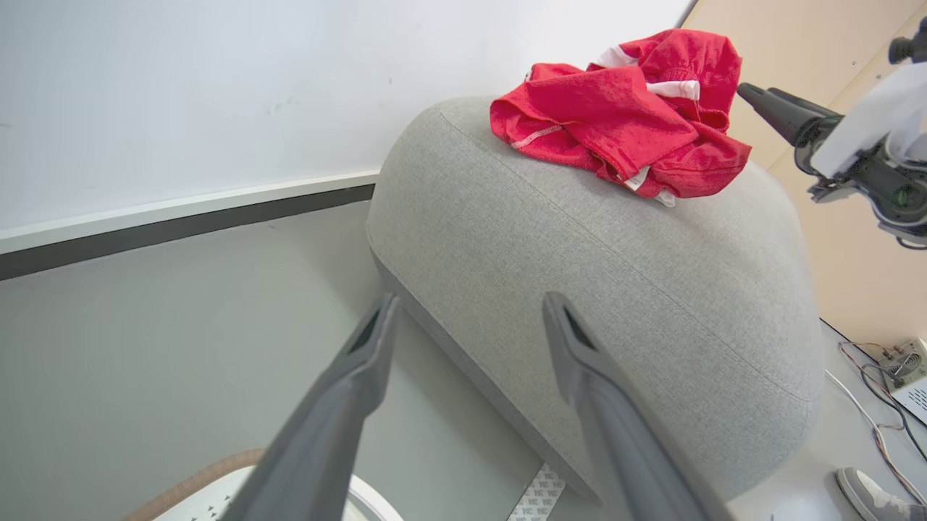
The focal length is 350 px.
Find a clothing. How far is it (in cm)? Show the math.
Location: (623, 108)
Endpoints: (525, 155), (731, 102)
Size in pixels = sqrt((731 - 525)^2 + (155 - 102)^2) = 213 px
True size ≈ 23.0 cm
Distance = focal length * true size / size in pixels = 350 * 23.0 / 213 = 37.8 cm
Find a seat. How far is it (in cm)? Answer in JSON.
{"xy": [599, 260], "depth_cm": 33.5}
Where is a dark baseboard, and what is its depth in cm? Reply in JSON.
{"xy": [180, 224], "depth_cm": 52.3}
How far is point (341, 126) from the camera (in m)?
0.62
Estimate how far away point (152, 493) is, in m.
0.33
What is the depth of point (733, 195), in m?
0.47
